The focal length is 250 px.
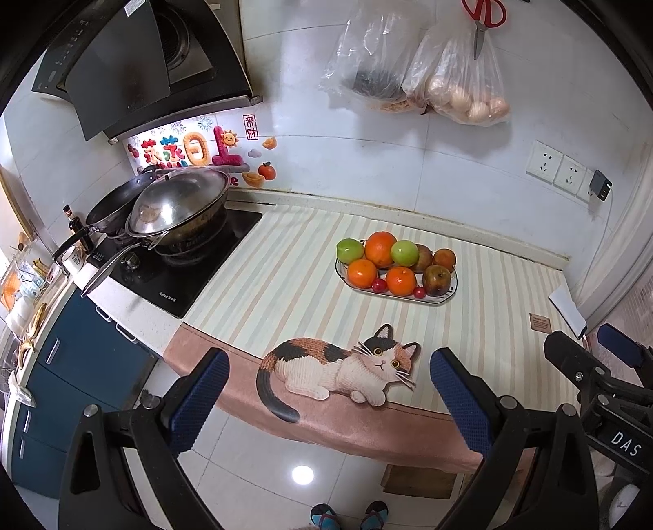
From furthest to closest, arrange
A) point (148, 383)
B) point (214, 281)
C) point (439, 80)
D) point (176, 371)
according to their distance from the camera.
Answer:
point (148, 383) > point (214, 281) > point (176, 371) > point (439, 80)

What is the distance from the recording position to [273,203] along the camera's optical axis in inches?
30.40

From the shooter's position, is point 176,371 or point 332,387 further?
point 176,371

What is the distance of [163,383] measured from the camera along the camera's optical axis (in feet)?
3.64

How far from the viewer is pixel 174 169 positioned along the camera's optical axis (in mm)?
805

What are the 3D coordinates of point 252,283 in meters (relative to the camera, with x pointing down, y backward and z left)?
(0.016, -0.560, 0.174)

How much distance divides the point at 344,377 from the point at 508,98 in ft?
2.03

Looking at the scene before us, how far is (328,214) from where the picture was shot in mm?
721

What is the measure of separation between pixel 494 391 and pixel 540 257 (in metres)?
0.47

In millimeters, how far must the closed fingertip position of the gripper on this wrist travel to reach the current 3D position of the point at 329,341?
339

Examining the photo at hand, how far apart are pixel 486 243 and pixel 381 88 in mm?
504

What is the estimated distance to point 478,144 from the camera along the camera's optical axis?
437 mm

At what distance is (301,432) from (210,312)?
0.32 m

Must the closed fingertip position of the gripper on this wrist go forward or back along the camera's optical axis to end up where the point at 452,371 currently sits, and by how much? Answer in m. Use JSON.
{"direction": "back", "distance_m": 0.041}

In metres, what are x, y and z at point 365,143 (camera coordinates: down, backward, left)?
(-0.326, -0.547, -0.090)

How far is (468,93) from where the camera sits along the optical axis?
0.31 m

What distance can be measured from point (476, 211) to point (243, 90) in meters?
0.66

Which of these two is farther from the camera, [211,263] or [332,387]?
[211,263]

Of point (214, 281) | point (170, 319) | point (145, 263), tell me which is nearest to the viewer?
point (170, 319)

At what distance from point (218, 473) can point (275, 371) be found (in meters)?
0.96

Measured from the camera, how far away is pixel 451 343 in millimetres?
438

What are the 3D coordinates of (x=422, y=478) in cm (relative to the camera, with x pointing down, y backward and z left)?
(75.8, -66.0, -35.4)

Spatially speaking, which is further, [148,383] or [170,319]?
[148,383]

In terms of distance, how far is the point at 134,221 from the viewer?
48.3 centimetres

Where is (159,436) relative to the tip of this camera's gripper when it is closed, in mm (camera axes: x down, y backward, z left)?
(15, 78, 52)

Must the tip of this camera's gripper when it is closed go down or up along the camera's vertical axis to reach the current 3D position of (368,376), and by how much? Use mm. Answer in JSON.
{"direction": "down", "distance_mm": 139}

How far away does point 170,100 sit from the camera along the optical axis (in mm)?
472
